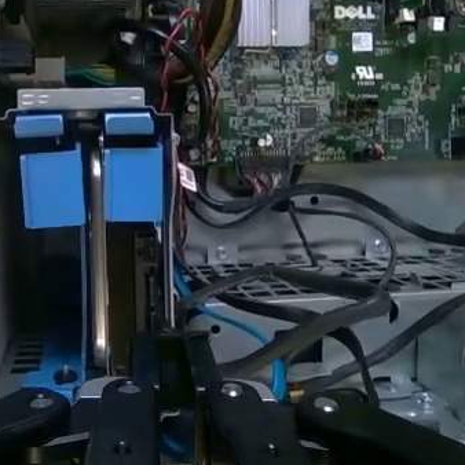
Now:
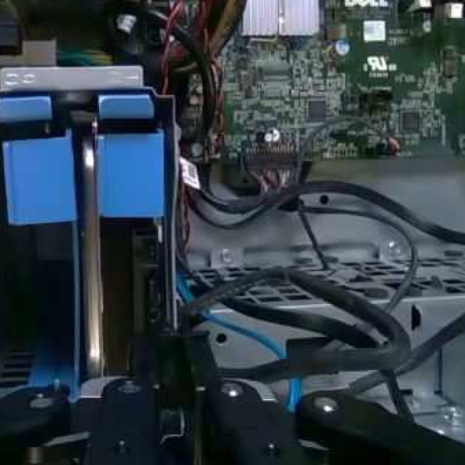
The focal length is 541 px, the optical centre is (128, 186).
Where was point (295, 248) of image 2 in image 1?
[286, 245]
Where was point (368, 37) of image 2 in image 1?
[356, 48]
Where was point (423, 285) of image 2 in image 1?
[402, 281]
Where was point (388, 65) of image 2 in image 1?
[375, 74]
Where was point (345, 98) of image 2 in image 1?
[335, 105]
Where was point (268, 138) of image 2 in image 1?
[262, 142]
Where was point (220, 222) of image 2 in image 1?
[216, 222]
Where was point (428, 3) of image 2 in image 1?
[412, 17]
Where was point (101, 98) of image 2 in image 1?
[107, 116]
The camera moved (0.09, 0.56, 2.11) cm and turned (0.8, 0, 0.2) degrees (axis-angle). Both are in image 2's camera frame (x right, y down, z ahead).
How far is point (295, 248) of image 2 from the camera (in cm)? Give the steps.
Match in image 1: (286, 245)
Lens distortion: small
Without the rotation = (286, 245) rotated by (-0.8, 0, -0.2) degrees = (286, 252)
Disparity in x = 286 - 295 = -9 px, too small to triangulate
Estimated depth: about 32.8 cm
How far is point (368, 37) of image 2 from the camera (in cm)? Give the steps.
Match in image 1: (356, 48)
Lens distortion: small
Without the rotation = (356, 48) rotated by (-0.8, 0, -0.2) degrees = (355, 55)
Disparity in y = 55 - 37 = 18 px
Pixels from centre = 55 - 186 = -131 px
Depth = (focal length * move down - pixels from centre * move ahead) / disparity = (541 * 0.56 - (-131) * 2.11) / 18 = (302.96 - (-276.41)) / 18 = 579.37 / 18 = 32.2 cm
